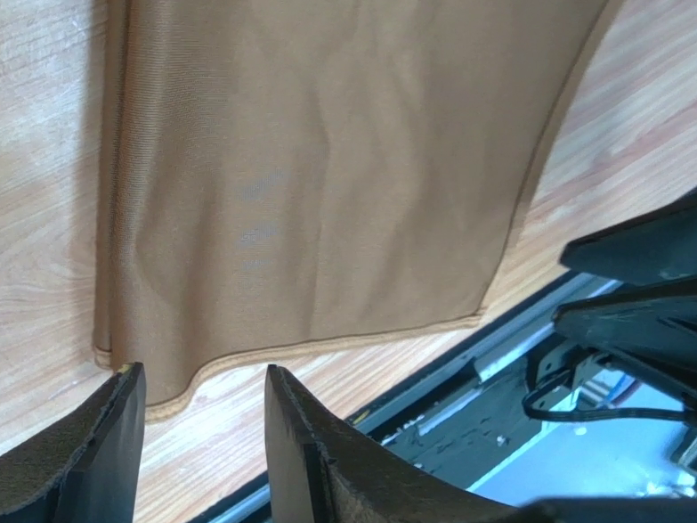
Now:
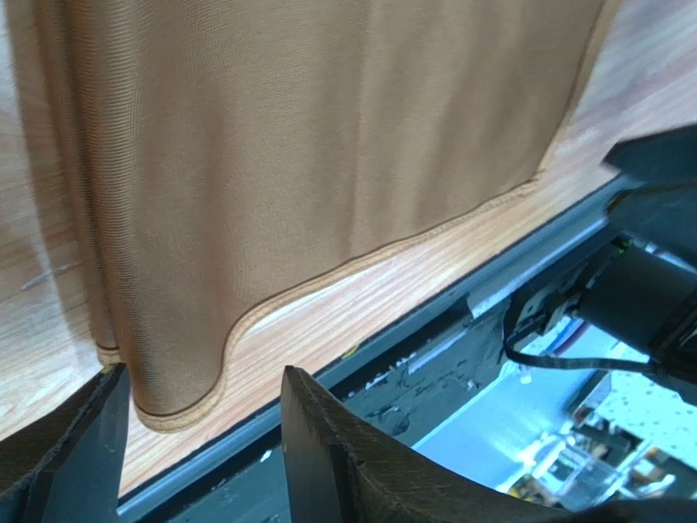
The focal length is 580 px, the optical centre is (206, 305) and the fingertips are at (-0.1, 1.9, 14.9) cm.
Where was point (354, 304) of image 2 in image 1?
[339, 380]
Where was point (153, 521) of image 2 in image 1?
out of view
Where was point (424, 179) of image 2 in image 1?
[376, 287]
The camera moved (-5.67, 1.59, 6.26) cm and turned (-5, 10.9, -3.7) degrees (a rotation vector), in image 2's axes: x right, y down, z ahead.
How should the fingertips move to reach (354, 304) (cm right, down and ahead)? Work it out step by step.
Same point in image 1: (339, 380)
Lens distortion: small
Without the rotation = (339, 380) rotated by (5, -10.9, 3.7) degrees = (223, 332)
Parallax in x = 223 - 354 = -131 px
Pixels from centre = 223 - 206 = 17 px
Depth = (focal length * move right - pixels from centre * move ahead) / parallax = (580 * (-5.67) - 17 * 6.26) / (-131) = (-3288.6 - 106.42) / (-131) = -3395.02 / (-131) = 25.9 cm
Right of the camera = (x - centre x) * depth / focal length = (354 - 206) * 25.9 / 580 = 6.6 cm
Down from the camera = (y - centre y) * depth / focal length = (304 - 305) * 25.9 / 580 = 0.0 cm
Offset = (right, down, depth) - fingertips = (6.6, 0.0, 25.9) - (-0.1, 1.9, 14.9) = (6.7, -1.9, 11.0) cm
Would closing now pinch that exact spot? no
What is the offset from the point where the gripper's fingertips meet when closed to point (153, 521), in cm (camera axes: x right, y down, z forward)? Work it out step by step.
Same point in image 1: out of view, so can't triangulate
Depth: about 26.0 cm
Right of the camera = (x - centre x) * depth / focal length = (153 - 206) * 26.0 / 580 = -2.4 cm
Down from the camera = (y - centre y) * depth / focal length = (521 - 305) * 26.0 / 580 = 9.7 cm
Offset = (right, down, depth) - fingertips = (-2.4, 9.7, 26.0) - (-0.1, 1.9, 14.9) = (-2.3, 7.8, 11.1) cm
Would closing now pinch that exact spot? no
